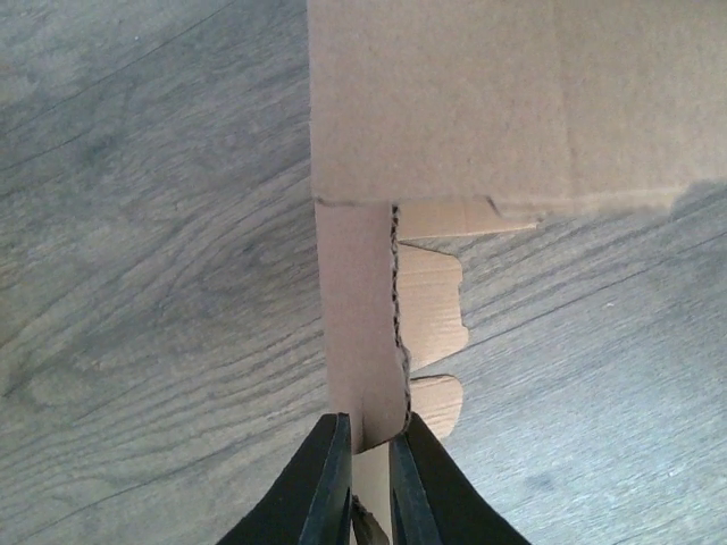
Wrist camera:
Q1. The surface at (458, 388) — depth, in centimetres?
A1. 27.8 cm

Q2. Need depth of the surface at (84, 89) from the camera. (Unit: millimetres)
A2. 338 mm

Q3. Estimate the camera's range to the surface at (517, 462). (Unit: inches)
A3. 10.6 in

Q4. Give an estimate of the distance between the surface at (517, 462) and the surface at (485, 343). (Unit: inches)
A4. 2.9 in

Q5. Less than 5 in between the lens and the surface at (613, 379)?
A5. No

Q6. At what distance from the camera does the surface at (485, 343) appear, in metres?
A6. 0.279 m

